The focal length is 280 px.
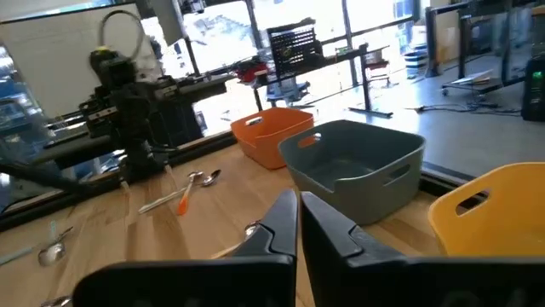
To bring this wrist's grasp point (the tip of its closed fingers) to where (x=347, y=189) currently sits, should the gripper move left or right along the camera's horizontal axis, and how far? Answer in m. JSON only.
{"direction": "right", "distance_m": 0.068}

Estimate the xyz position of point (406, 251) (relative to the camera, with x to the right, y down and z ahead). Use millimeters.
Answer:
(140, 106, 299)

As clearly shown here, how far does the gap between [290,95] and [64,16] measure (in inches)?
94.59

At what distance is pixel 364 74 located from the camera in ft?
10.698

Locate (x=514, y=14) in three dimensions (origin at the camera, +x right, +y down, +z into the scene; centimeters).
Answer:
(226.9, -133.7, 263.3)

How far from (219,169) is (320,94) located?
10.929 feet

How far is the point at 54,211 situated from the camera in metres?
0.633

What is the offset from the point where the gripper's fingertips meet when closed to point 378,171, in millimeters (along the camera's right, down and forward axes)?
(100, 2, 196)

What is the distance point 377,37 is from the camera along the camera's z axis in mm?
4396

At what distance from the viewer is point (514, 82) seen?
9.262 ft

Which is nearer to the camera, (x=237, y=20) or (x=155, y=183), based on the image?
(x=155, y=183)

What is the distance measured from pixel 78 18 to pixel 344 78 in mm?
3107

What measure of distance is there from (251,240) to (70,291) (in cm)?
43.6

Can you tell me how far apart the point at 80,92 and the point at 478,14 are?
4.013m

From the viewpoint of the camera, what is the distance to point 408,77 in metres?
4.430

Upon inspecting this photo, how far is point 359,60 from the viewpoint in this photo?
10.690 ft

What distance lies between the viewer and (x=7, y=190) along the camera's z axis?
76.1cm

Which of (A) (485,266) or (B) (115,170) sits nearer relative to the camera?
(A) (485,266)

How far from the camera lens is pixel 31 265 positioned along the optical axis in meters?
0.446

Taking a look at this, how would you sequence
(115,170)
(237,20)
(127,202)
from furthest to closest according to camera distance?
(237,20) → (115,170) → (127,202)

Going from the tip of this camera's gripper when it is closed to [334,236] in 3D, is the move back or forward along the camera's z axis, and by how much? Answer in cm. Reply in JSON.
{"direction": "back", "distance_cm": 4.1}

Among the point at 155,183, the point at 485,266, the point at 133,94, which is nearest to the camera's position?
the point at 485,266

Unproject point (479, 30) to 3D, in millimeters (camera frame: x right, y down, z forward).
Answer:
(2880, -1767, 3926)

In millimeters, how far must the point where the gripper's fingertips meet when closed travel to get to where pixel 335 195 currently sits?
239

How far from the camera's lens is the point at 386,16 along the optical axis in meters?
4.401

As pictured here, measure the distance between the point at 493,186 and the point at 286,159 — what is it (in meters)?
0.272
